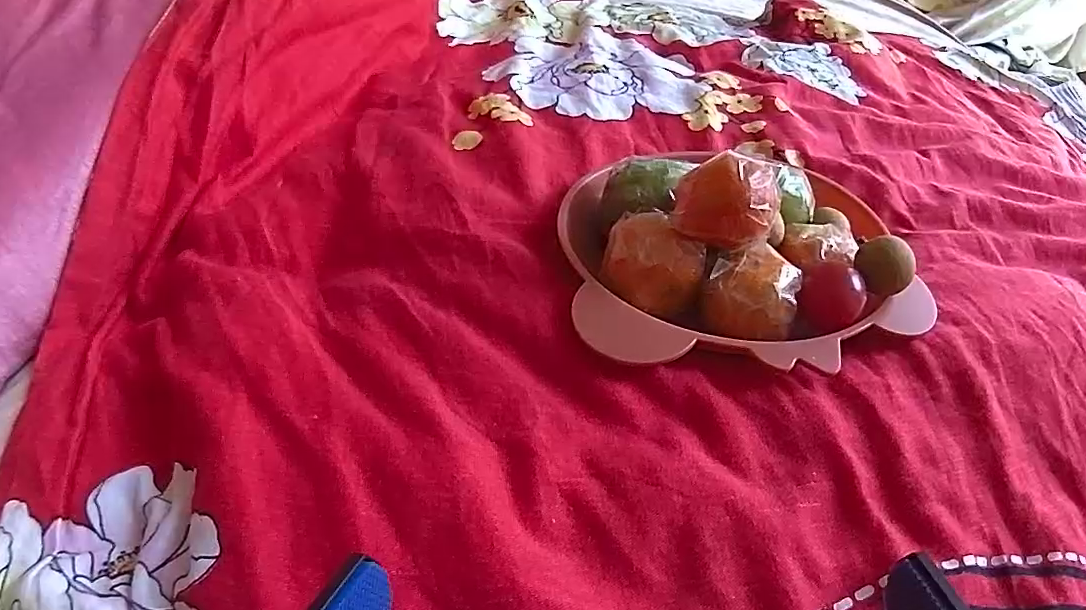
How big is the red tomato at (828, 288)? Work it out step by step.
Actual span ≈ 2.7 cm
Edge pixels: (819, 264), (844, 328)
Span in the image = √((844 − 819)² + (328 − 264)²) = 69 px
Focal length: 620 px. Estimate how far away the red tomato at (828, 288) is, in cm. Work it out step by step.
Depth = focal length × actual span / span in the image = 620 × 2.7 / 69 = 24.3 cm
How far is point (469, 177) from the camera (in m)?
0.27
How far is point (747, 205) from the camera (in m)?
0.21
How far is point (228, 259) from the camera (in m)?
0.23
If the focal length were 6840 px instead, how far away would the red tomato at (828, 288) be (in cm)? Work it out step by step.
Depth = focal length × actual span / span in the image = 6840 × 2.7 / 69 = 267.7 cm
